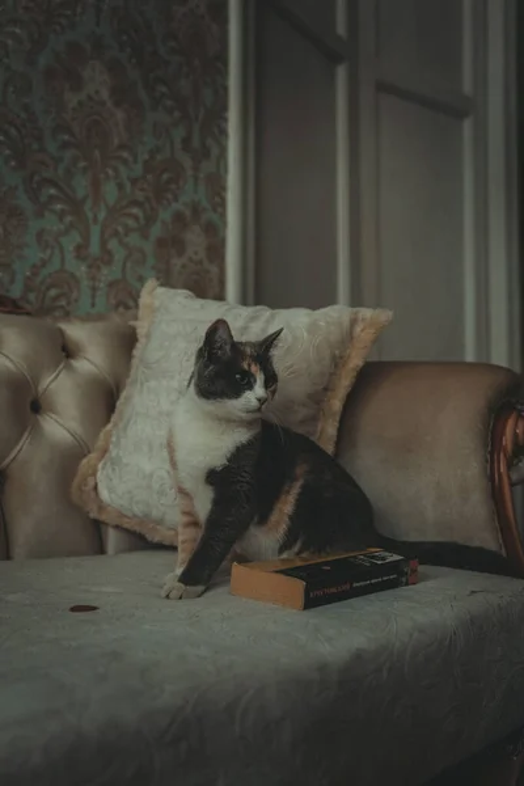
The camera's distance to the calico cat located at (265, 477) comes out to 5 feet.
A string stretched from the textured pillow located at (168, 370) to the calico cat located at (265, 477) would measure 1 foot.
